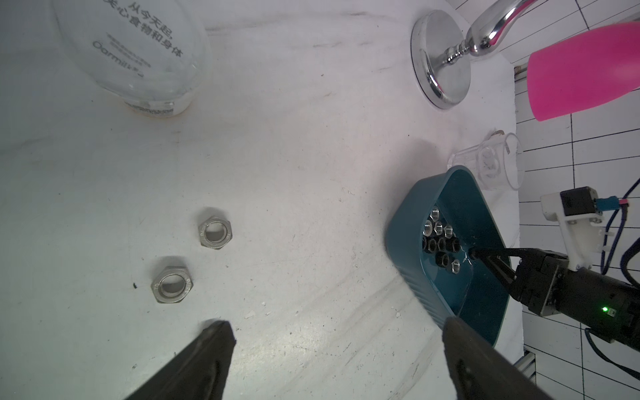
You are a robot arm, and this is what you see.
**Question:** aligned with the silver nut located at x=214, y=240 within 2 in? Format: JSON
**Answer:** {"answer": false}

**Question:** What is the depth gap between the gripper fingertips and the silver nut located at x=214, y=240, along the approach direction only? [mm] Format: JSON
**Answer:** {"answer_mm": 93}

